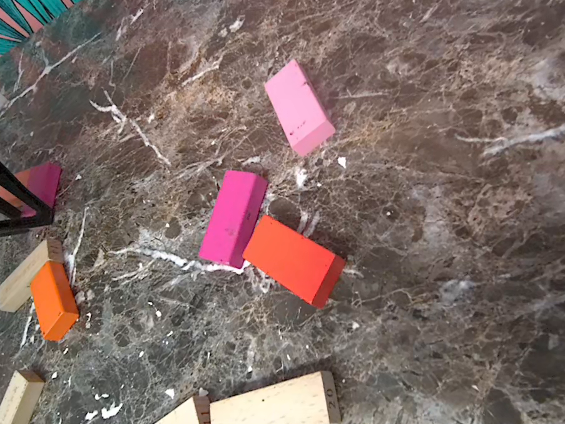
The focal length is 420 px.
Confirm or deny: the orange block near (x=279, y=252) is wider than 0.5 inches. Yep.
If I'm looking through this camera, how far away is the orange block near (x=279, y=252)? About 10.0 inches from the camera.
